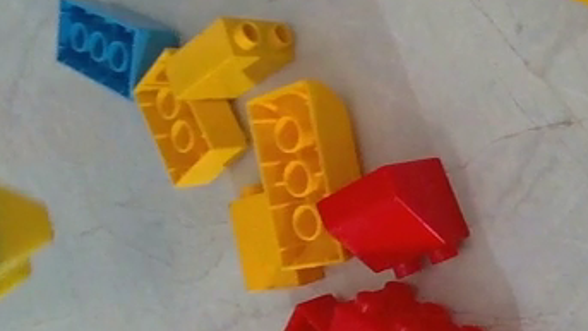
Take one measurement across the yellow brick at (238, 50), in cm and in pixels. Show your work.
True size ≈ 4.7 cm
Edges: (177, 94), (279, 22)
Size in the image = √((279 − 177)² + (94 − 22)²) = 125 px
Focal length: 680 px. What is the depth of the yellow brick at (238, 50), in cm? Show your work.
Depth = focal length × true size ÷ size in the image = 680 × 4.7 ÷ 125 = 25.6 cm
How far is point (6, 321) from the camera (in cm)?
47.7
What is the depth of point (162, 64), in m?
0.28
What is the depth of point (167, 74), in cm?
28.4
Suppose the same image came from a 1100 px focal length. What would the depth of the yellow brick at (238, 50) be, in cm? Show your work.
Depth = focal length × true size ÷ size in the image = 1100 × 4.7 ÷ 125 = 41.4 cm
